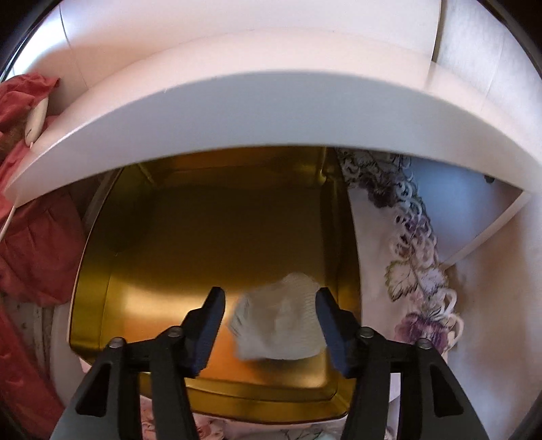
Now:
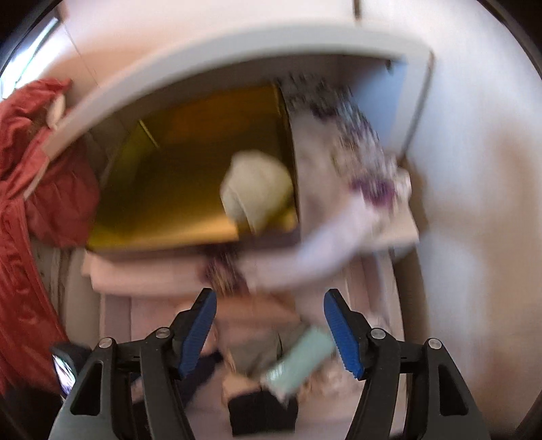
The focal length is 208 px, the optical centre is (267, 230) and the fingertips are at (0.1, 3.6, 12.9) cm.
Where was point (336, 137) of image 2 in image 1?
[393, 241]
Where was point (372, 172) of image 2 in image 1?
[429, 305]
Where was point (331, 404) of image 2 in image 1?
out of view
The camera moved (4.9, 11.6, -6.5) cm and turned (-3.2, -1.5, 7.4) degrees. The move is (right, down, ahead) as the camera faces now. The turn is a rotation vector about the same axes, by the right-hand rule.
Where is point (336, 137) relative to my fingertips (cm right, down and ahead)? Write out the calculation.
Match in image 1: (393, 241)
Lens distortion: too large to triangulate
Estimated depth ≈ 26.3 cm
Right of the camera ≈ 9.8 cm
Down from the camera ≈ -13.3 cm
From the fingertips = (right, down, depth) − fingertips = (9.8, -13.3, 26.3) − (0.1, 3.6, 12.9) = (9.7, -16.9, 13.4) cm
Between the fingers? no
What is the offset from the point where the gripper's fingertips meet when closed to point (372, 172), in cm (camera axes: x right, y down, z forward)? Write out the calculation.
Match in image 1: (429, 305)
Lens distortion: too large to triangulate
Estimated depth ≈ 21.4 cm
Right of the camera ≈ 12.3 cm
Down from the camera ≈ -6.8 cm
From the fingertips = (right, down, depth) − fingertips = (12.3, -6.8, 21.4) − (0.1, 3.6, 12.9) = (12.2, -10.4, 8.5) cm
Between the fingers? no
